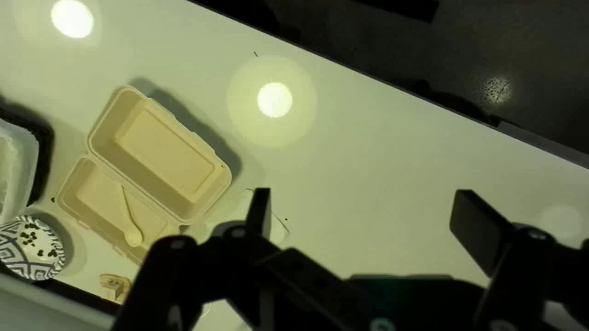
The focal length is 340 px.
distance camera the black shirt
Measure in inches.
black shirt not found

From where this photo was taken, how far away is the surface at (x=14, y=201)? Measure in inches.
23.5

Locate the pale beige spoon with one point.
(x=132, y=232)

Where in the image do you see an open beige takeout box, and how far from the camera (in inches)?
(x=161, y=151), 24.4 inches

